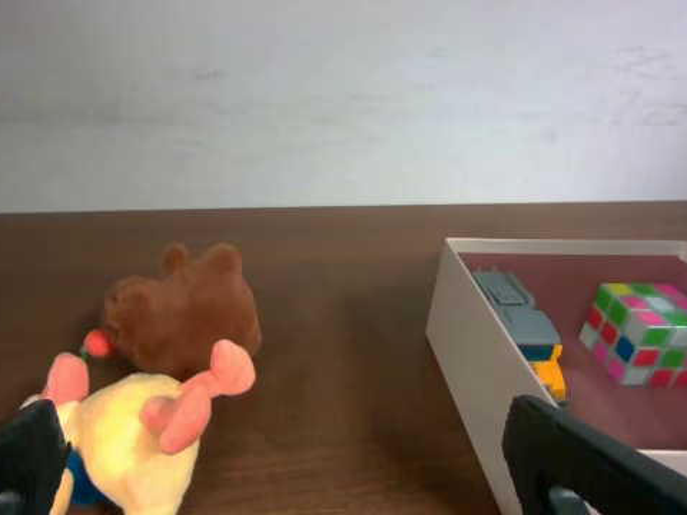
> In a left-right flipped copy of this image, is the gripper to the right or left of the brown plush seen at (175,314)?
left
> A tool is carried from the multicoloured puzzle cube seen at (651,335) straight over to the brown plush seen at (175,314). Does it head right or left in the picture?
left
